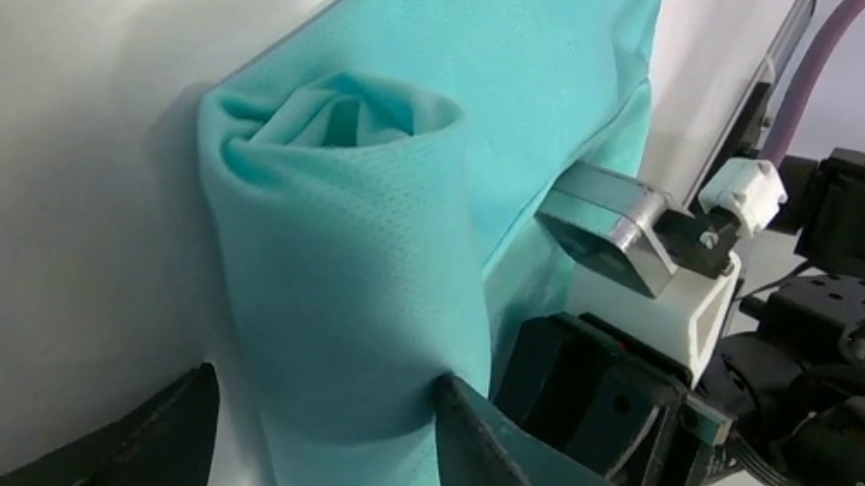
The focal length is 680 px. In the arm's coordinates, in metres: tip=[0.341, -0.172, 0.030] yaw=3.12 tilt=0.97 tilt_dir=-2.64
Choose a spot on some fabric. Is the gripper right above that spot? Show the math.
Fabric: at (382, 157)
Spot straight below the gripper: (325, 388)
Error right in the image ≈ -0.002 m
Error up in the image ≈ 0.055 m
Image right, in the arm's axes = (cos(yaw), sin(yaw)) = (cos(3.12), sin(3.12)) = (-1.000, 0.022)
Image up, in the arm's axes = (-sin(yaw), cos(yaw)) = (-0.022, -1.000)
Move = error right · image right + error up · image up = -0.002 · (-1.000, 0.022) + 0.055 · (-0.022, -1.000) = (0.001, -0.055) m
Target = tip + move = (0.341, -0.172) + (0.001, -0.055) = (0.342, -0.227) m
Length of the move = √(0.001² + (-0.055)²) = 0.055 m
Lined up (within 0.02 m)? 0.055 ≥ 0.02, so no
